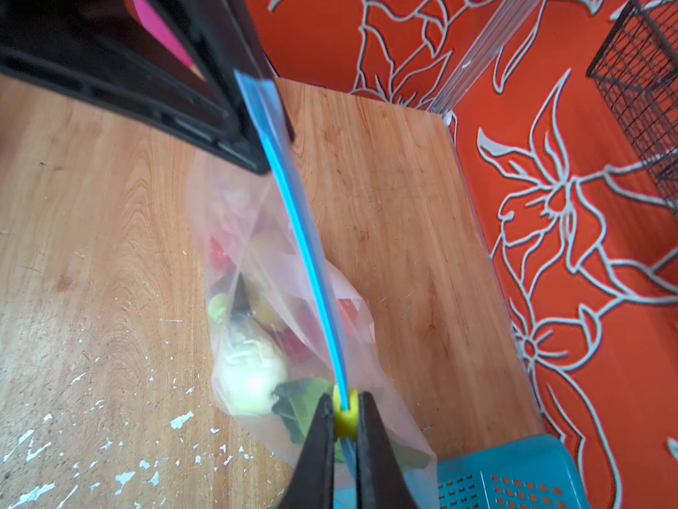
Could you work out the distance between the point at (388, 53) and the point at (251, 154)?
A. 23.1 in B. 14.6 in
A

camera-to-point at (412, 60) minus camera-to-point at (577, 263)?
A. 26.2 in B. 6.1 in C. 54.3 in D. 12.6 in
B

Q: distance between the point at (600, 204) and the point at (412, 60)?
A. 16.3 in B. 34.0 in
A

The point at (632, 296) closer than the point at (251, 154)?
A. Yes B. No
B

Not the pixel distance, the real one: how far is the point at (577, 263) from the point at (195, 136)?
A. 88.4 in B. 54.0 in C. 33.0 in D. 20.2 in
D

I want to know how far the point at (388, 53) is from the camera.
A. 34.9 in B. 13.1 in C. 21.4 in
C

